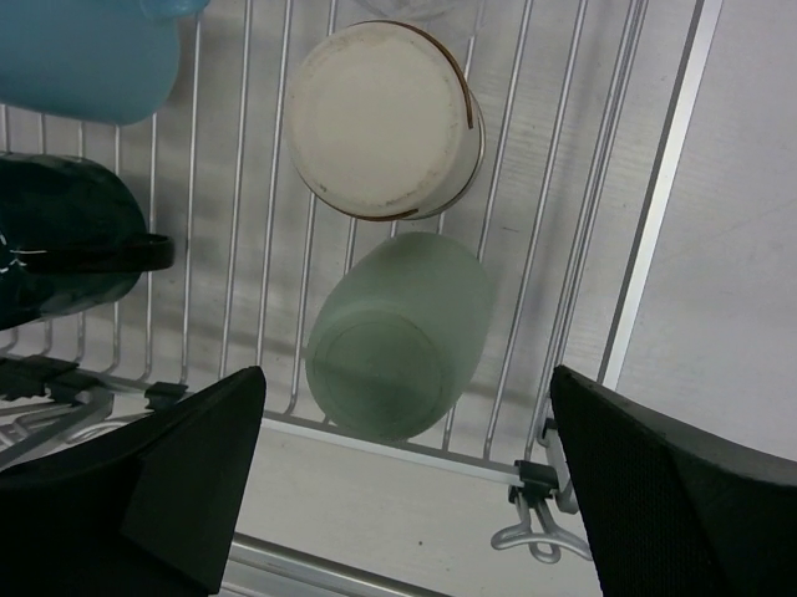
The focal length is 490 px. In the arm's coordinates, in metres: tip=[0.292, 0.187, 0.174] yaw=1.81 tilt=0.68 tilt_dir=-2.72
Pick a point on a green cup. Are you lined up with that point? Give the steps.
Green cup: at (400, 332)
Where the gripper would land if lowered straight down: (410, 350)
Error right in the image ≈ -0.004 m
Error up in the image ≈ 0.006 m
Image right, in the arm's axes = (cos(yaw), sin(yaw)) = (cos(1.81), sin(1.81)) = (-0.237, 0.972)
Image up, in the arm's axes = (-sin(yaw), cos(yaw)) = (-0.972, -0.237)
Move = error right × image right + error up × image up = -0.004 × (-0.237, 0.972) + 0.006 × (-0.972, -0.237) = (-0.005, -0.005) m
New position = tip + move = (0.292, 0.187) + (-0.005, -0.005) = (0.287, 0.182) m
Length of the move = √((-0.005)² + (-0.005)²) = 0.007 m
Lined up (within 0.02 m)? 0.007 < 0.02, so yes
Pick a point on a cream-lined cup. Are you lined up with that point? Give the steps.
Cream-lined cup: at (386, 124)
Where the gripper would land if lowered straight down: (410, 350)
Error right in the image ≈ -0.011 m
Error up in the image ≈ 0.075 m
Image right, in the arm's axes = (cos(yaw), sin(yaw)) = (cos(1.81), sin(1.81)) = (-0.237, 0.972)
Image up, in the arm's axes = (-sin(yaw), cos(yaw)) = (-0.972, -0.237)
Move = error right × image right + error up × image up = -0.011 × (-0.237, 0.972) + 0.075 × (-0.972, -0.237) = (-0.070, -0.028) m
New position = tip + move = (0.292, 0.187) + (-0.070, -0.028) = (0.222, 0.159) m
Length of the move = √((-0.070)² + (-0.028)²) = 0.075 m
Lined up (within 0.02 m)? 0.075 ≥ 0.02, so no
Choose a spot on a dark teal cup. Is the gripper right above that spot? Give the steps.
Dark teal cup: at (79, 248)
Where the gripper would land if lowered straight down: (410, 350)
Error right in the image ≈ -0.157 m
Error up in the image ≈ 0.028 m
Image right, in the arm's axes = (cos(yaw), sin(yaw)) = (cos(1.81), sin(1.81)) = (-0.237, 0.972)
Image up, in the arm's axes = (-sin(yaw), cos(yaw)) = (-0.972, -0.237)
Move = error right × image right + error up × image up = -0.157 × (-0.237, 0.972) + 0.028 × (-0.972, -0.237) = (0.010, -0.159) m
New position = tip + move = (0.292, 0.187) + (0.010, -0.159) = (0.302, 0.028) m
Length of the move = √(0.010² + (-0.159)²) = 0.159 m
Lined up (within 0.02 m)? 0.159 ≥ 0.02, so no
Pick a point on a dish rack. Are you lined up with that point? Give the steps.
Dish rack: at (206, 164)
Where the gripper would land if lowered straight down: (410, 350)
Error right in the image ≈ -0.155 m
Error up in the image ≈ 0.072 m
Image right, in the arm's axes = (cos(yaw), sin(yaw)) = (cos(1.81), sin(1.81)) = (-0.237, 0.972)
Image up, in the arm's axes = (-sin(yaw), cos(yaw)) = (-0.972, -0.237)
Move = error right × image right + error up × image up = -0.155 × (-0.237, 0.972) + 0.072 × (-0.972, -0.237) = (-0.033, -0.168) m
New position = tip + move = (0.292, 0.187) + (-0.033, -0.168) = (0.259, 0.019) m
Length of the move = √((-0.033)² + (-0.168)²) = 0.171 m
Lined up (within 0.02 m)? 0.171 ≥ 0.02, so no
